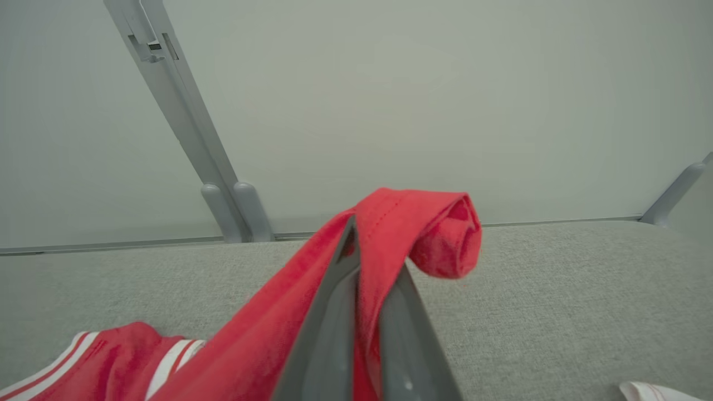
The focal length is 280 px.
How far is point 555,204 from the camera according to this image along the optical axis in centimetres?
59.5

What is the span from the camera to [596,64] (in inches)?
15.85

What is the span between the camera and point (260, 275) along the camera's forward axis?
0.245 meters

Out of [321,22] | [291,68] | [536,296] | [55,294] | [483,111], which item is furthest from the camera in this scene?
[483,111]

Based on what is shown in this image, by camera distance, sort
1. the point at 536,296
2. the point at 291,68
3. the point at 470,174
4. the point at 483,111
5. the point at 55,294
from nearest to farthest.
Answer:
the point at 536,296
the point at 55,294
the point at 291,68
the point at 483,111
the point at 470,174

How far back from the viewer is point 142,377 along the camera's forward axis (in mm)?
163

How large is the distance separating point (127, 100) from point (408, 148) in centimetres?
46.4

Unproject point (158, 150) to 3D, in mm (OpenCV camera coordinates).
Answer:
(-351, -87, 482)

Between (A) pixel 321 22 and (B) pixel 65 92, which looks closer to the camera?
(A) pixel 321 22

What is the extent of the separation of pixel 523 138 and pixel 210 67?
52.5 cm

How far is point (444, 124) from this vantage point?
46.4 centimetres

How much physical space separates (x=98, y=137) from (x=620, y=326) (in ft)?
2.371

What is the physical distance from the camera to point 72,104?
1.379 feet

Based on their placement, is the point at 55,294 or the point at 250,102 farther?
the point at 250,102

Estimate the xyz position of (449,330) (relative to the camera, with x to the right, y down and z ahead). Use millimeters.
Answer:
(68, 95, 196)

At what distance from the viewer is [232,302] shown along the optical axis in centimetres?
22.1

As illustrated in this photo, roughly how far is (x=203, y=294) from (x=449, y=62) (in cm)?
42.1

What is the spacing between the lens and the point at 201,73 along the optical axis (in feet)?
1.309

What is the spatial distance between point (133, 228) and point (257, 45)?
52.4 centimetres

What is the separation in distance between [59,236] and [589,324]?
982mm

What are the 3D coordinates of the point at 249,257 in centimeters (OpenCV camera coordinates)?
(-10.2, 5.7, 26.4)

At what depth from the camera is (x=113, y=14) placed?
34.3 centimetres
